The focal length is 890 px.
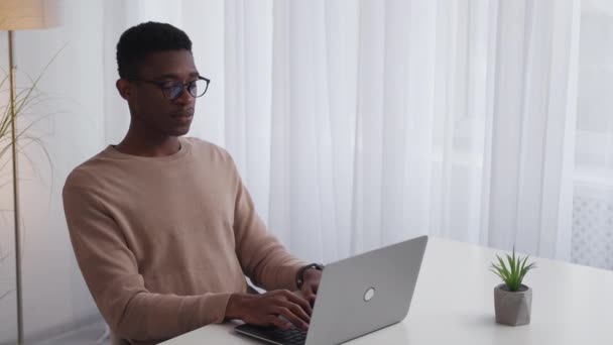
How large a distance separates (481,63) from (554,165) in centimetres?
43

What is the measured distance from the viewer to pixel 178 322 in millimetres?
1806

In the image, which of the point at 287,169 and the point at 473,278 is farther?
the point at 287,169

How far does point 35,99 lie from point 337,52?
45.8 inches

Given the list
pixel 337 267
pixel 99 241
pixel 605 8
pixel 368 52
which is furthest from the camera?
pixel 368 52

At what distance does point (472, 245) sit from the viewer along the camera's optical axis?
2.30m

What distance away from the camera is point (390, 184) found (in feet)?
10.7

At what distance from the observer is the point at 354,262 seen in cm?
158

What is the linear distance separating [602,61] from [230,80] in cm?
154

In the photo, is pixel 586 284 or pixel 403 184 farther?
pixel 403 184

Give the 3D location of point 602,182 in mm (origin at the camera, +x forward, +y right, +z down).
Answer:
(2803, 930, 30)

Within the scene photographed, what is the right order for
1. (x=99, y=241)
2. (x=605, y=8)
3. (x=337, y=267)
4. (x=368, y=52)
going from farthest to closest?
(x=368, y=52)
(x=605, y=8)
(x=99, y=241)
(x=337, y=267)

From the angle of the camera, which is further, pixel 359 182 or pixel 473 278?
pixel 359 182

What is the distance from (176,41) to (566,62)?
1342 millimetres

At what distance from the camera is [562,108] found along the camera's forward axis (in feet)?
9.28

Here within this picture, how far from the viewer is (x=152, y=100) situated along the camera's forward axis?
2.03 m

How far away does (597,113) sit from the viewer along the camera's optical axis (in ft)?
9.14

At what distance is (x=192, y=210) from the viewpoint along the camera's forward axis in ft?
6.79

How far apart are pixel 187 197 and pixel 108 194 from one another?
0.20 m

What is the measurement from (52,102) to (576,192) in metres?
1.98

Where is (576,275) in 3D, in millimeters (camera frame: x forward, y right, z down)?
(2049, 620, 238)

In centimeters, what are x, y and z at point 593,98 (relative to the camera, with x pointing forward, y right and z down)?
(279, 90, -23)

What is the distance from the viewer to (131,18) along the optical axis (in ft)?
12.0
